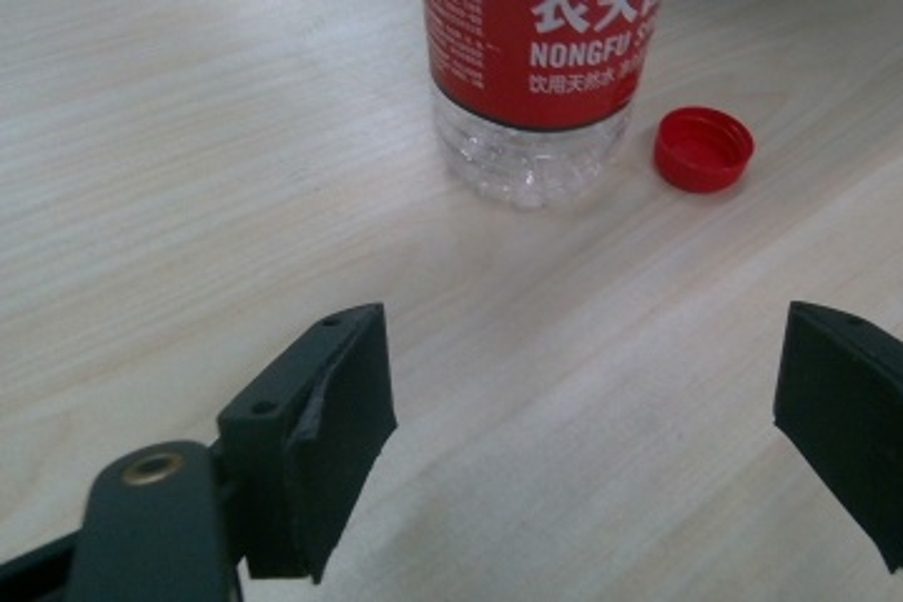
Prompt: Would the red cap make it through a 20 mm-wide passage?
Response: No.

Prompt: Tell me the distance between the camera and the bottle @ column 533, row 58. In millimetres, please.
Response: 130 mm.

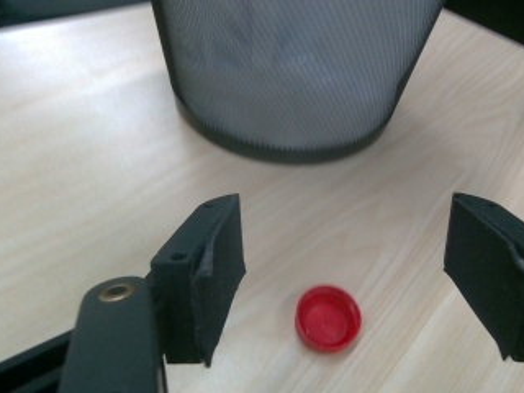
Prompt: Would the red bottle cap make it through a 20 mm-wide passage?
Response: No.

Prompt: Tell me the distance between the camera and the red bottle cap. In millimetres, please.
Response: 184 mm.

